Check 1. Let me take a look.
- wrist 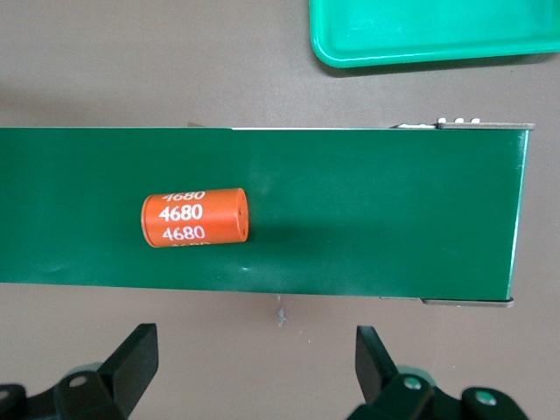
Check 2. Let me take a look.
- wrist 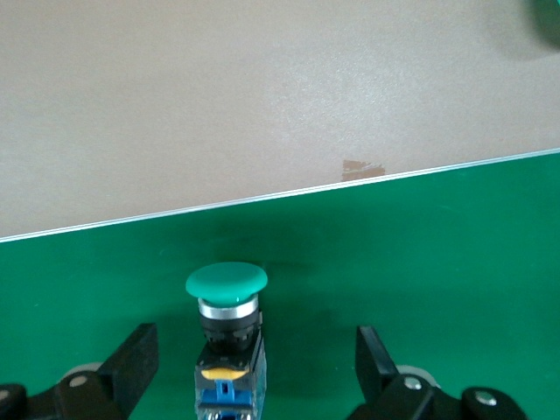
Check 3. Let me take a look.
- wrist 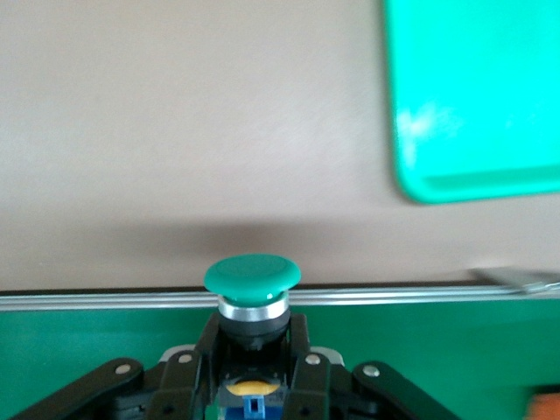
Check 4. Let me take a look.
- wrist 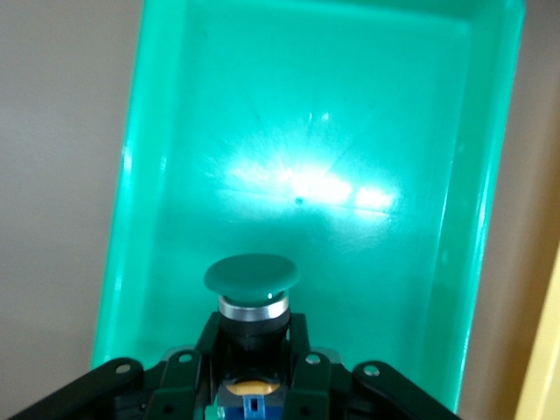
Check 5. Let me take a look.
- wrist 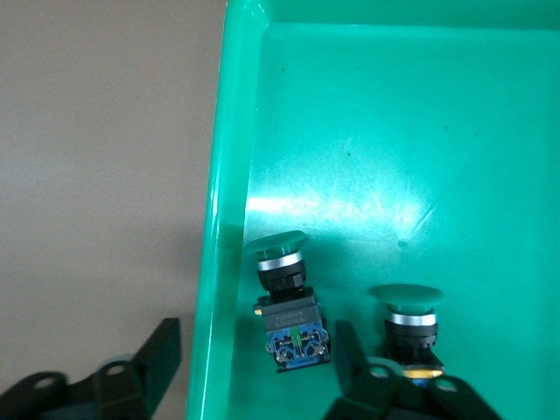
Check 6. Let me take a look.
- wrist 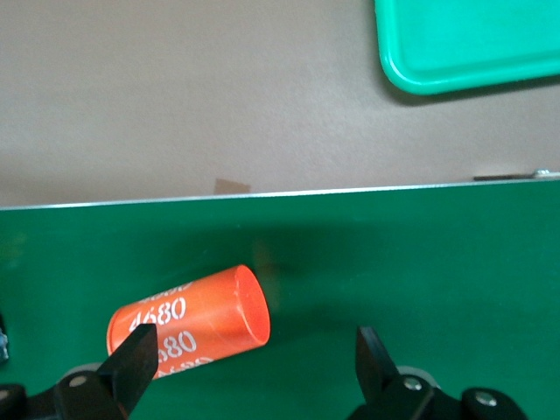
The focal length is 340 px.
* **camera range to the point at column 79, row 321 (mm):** 223
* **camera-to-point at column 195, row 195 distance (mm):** 282
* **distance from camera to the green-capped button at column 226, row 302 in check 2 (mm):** 156
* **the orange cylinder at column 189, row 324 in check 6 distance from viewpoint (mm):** 169
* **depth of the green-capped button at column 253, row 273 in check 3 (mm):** 143
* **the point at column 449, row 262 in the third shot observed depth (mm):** 283
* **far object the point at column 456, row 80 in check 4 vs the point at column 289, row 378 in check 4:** point at column 456, row 80 in check 4
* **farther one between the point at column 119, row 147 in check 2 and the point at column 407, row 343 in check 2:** point at column 119, row 147 in check 2
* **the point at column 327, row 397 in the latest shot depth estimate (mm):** 211
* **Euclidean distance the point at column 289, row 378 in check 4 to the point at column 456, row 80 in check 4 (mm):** 235
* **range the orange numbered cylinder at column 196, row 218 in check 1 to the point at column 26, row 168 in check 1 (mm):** 180
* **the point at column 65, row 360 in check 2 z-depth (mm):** 190
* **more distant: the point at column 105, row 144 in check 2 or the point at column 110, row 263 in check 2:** point at column 105, row 144 in check 2
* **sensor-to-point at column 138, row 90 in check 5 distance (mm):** 244
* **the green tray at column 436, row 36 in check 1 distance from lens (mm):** 334
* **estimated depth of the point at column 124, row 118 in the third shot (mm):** 280
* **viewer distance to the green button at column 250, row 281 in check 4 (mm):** 138
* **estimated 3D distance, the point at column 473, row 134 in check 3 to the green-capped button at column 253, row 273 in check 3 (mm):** 230
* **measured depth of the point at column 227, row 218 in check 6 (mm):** 207
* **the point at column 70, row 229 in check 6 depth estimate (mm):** 218
